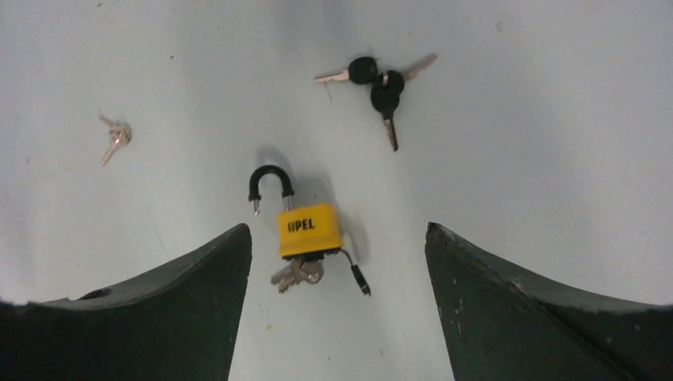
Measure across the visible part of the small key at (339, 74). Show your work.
True span: about 5.4 cm
Edge pixels: (314, 80), (377, 67)
Apparent span = sqrt((377 - 314)^2 + (80 - 67)^2) = 64 px
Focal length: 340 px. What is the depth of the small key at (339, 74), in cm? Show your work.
Depth = focal length * true span / apparent span = 340 * 5.4 / 64 = 28.7 cm
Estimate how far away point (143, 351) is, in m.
0.067
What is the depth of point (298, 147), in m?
0.288
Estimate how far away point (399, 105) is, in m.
0.269
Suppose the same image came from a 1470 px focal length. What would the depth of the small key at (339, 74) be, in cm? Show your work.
Depth = focal length * true span / apparent span = 1470 * 5.4 / 64 = 124.0 cm
